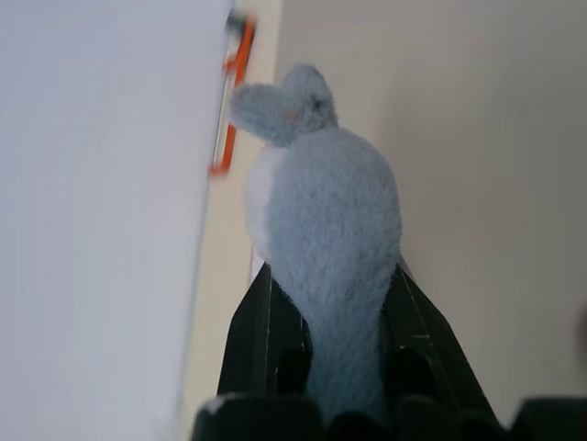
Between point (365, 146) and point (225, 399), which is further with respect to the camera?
point (365, 146)

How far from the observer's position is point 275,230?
65 mm

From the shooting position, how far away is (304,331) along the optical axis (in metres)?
0.061

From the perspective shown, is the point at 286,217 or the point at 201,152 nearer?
the point at 286,217

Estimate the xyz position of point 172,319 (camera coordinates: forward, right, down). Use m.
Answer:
(0.609, -0.201, 0.163)

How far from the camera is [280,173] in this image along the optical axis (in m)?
0.069

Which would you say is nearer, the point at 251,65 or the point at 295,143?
the point at 295,143

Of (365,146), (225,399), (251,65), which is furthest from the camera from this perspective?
(251,65)

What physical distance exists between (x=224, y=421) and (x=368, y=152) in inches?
2.07

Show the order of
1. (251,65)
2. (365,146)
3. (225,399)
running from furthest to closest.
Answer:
(251,65) → (365,146) → (225,399)

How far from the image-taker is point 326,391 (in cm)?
5.9

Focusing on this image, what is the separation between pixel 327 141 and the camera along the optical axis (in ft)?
0.233

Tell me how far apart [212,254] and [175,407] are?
28.5 centimetres

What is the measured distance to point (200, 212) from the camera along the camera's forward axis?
602mm

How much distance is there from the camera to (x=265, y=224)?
6.7 centimetres

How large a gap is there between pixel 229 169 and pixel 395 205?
477mm

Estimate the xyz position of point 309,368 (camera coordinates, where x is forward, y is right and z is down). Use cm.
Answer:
(6.1, 0.3, 2.5)

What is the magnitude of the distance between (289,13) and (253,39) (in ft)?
0.377

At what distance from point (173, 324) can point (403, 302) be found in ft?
2.000

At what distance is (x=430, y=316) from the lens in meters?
0.064

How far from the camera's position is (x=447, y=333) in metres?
0.062

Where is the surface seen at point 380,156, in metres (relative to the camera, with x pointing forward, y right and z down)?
(0.073, 0.018, -0.013)

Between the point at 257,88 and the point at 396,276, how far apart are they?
0.050m
